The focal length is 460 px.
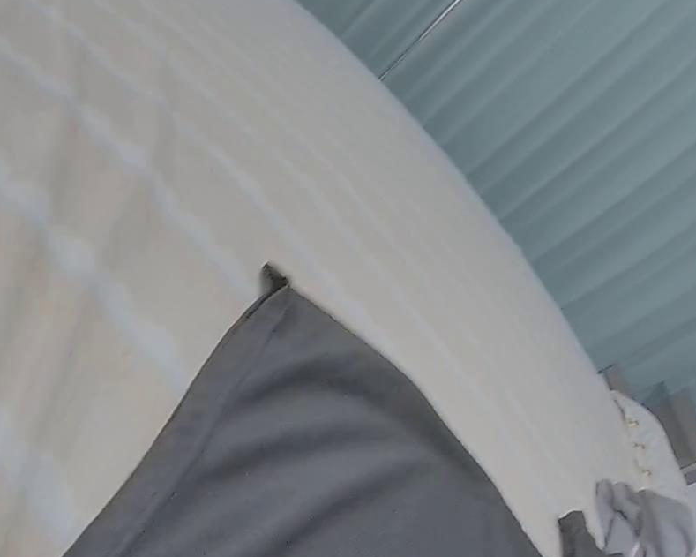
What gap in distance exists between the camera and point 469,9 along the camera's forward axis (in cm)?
139.8

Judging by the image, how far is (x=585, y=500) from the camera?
565 mm

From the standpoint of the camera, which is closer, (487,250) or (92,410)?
(92,410)

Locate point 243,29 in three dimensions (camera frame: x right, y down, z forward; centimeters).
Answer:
(-11.5, -32.6, 56.4)

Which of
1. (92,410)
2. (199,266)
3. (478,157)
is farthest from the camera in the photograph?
(478,157)

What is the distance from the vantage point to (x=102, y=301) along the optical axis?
0.536ft

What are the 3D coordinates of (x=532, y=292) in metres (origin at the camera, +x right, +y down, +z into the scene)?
(0.389, 0.021, 0.996)

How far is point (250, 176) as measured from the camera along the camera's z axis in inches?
12.60

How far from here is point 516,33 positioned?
140.5 cm

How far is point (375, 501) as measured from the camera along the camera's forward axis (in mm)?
225

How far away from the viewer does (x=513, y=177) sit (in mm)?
1572

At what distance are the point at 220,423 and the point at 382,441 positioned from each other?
0.116 m

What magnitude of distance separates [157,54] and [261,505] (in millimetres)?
346

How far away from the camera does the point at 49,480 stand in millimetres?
109

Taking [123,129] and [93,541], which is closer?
[93,541]

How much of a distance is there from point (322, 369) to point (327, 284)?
0.087m

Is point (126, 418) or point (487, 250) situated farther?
point (487, 250)

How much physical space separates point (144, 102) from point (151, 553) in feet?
0.883

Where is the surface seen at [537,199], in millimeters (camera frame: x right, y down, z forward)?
(638, -266, 1587)

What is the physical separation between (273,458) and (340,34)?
1558mm

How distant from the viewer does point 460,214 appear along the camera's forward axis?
84.1 cm

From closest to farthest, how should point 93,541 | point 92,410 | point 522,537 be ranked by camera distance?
point 93,541, point 92,410, point 522,537

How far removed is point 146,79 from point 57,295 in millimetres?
216
